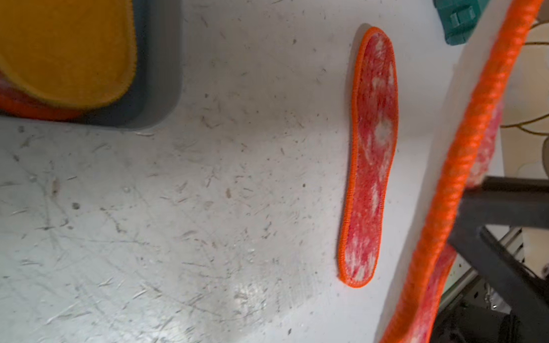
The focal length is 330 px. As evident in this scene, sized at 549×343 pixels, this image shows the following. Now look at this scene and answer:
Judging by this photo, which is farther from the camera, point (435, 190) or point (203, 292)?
point (203, 292)

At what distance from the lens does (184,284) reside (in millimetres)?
222

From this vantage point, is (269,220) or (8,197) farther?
(269,220)

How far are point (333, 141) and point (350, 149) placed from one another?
0.024 metres

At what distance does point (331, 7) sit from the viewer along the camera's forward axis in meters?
0.305

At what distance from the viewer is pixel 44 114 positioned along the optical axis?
7.06 inches

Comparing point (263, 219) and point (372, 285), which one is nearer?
point (263, 219)

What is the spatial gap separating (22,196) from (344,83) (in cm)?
24.6

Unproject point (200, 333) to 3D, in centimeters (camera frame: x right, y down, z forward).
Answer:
(-4.6, 9.9, 22.7)

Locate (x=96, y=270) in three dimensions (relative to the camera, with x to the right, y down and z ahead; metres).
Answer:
(-0.093, 0.050, 0.197)

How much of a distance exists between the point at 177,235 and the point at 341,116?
175mm

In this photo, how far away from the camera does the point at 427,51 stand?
401 millimetres

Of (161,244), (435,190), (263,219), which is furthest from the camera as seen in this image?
(263,219)

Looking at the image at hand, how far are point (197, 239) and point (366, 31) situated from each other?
0.242 metres

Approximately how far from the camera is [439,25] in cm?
42.0

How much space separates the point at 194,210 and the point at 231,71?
0.095 m

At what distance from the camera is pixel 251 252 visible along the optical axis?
0.249 meters

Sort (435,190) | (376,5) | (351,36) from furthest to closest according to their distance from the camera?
(376,5) > (351,36) > (435,190)

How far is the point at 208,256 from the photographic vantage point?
0.758 feet

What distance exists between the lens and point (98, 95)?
18.4cm

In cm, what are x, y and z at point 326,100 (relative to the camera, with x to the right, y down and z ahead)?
(4.8, -6.0, 29.7)

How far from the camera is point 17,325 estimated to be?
179 mm

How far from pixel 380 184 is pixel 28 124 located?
0.886ft
